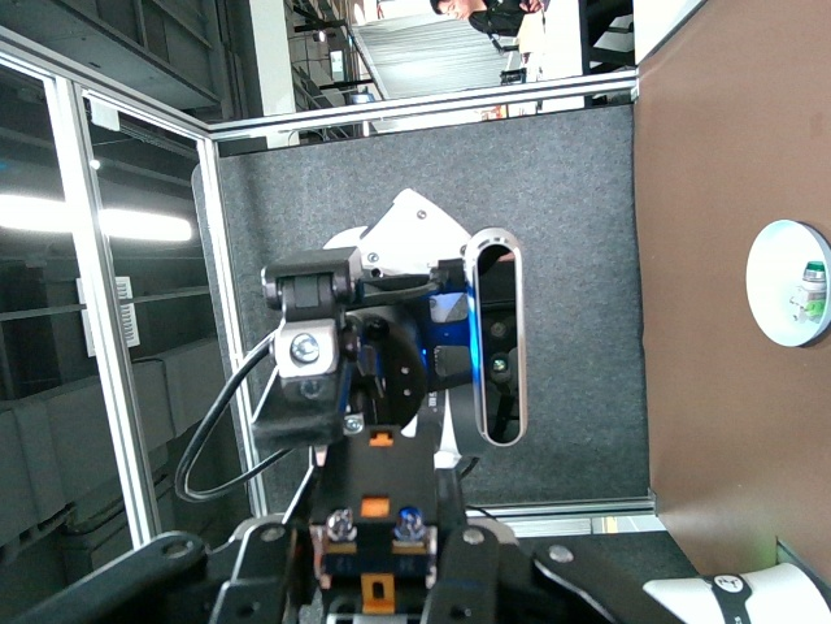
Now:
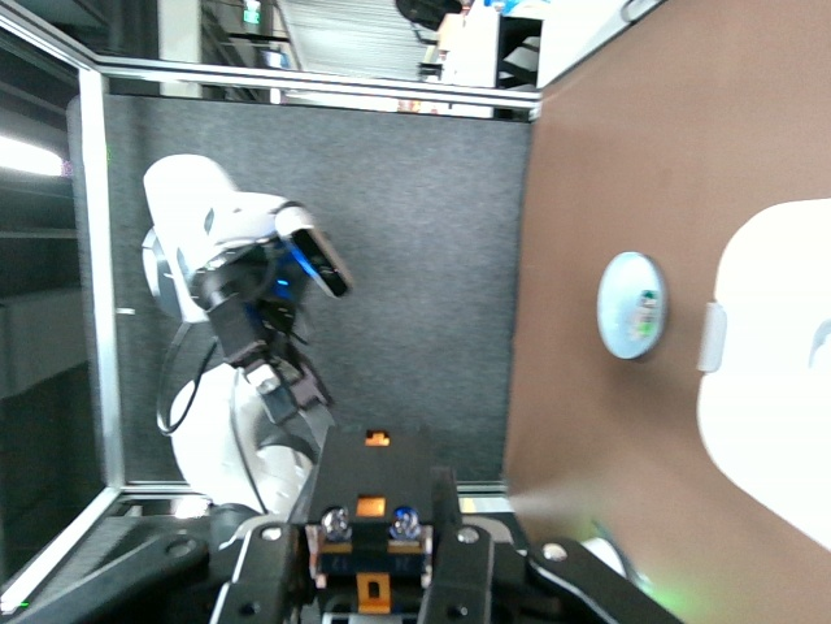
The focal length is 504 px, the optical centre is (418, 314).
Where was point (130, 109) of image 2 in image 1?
[240, 167]
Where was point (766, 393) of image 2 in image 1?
out of view
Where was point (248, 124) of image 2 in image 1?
[344, 160]
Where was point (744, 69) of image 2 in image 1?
out of view
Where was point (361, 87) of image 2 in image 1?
[446, 103]
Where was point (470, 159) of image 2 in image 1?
[569, 154]
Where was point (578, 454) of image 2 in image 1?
[742, 462]
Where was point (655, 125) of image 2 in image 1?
[792, 67]
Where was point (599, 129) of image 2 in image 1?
[716, 90]
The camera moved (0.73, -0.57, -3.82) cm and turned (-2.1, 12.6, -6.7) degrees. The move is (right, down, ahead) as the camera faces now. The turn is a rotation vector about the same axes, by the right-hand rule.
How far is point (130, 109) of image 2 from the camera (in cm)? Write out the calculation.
Same point in image 1: (240, 167)
Lens distortion: small
Without the rotation = (240, 167) rotated by (2.1, -12.6, 6.7) degrees = (122, 100)
Disparity in y = 100 - 109 = -9 px, too small to triangulate
Depth ≈ 142.6 cm
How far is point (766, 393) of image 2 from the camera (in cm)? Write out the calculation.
Same point in image 1: out of view, so can't triangulate
Depth ≈ 39.6 cm
